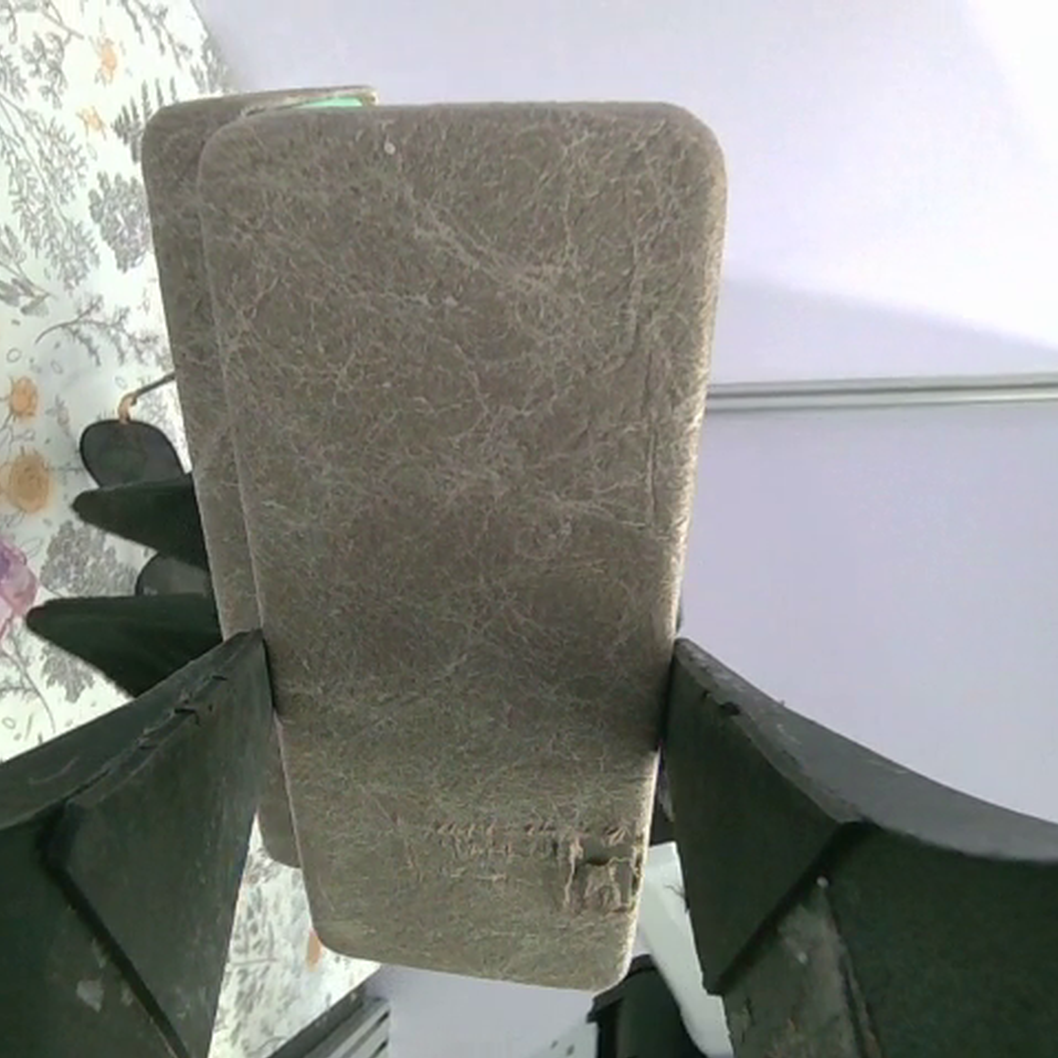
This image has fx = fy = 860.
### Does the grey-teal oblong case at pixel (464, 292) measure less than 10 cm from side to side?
yes

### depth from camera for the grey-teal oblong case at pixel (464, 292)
10.8 cm.

